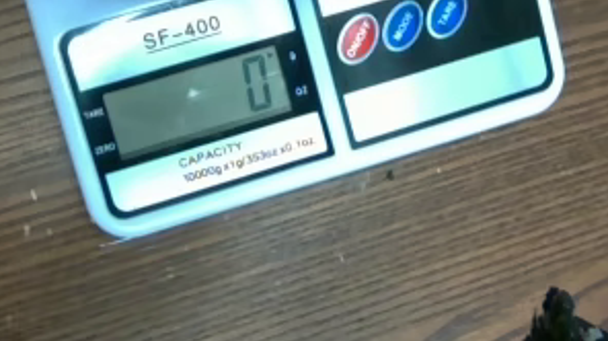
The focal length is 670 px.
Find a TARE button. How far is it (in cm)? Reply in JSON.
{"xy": [403, 27], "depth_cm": 20.0}
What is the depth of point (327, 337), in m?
0.211
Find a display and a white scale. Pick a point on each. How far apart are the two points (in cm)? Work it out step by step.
Display: pixel (224, 95), depth ≈ 19.5 cm
White scale: pixel (284, 48), depth ≈ 19.6 cm
Offset in the image plane ≈ 2.2 cm
Depth offset = 19.6 − 19.5 = 0.1 cm
Straight-line distance = √(offset in the image plane² + depth offset²) = √(2.2² + 0.1²) = 2.2 cm
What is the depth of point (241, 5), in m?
0.194
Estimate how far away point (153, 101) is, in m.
0.192
